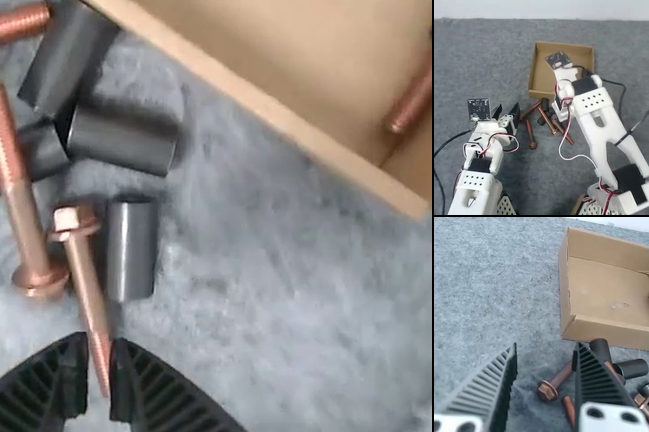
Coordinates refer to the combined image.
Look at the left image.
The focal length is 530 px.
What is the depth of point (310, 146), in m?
0.152
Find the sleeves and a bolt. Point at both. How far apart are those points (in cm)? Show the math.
Sleeves: pixel (130, 248), depth ~ 18.7 cm
Bolt: pixel (84, 272), depth ~ 18.9 cm
Difference across the image ~ 1.8 cm
Depth difference = 18.9 - 18.7 = 0.2 cm
Straight-line distance = sqrt(difference across the image**2 + depth difference**2) = sqrt(1.8**2 + 0.2**2) = 1.8 cm
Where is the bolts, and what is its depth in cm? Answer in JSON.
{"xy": [4, 183], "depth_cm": 17.1}
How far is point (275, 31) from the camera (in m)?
0.182
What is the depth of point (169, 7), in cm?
17.9
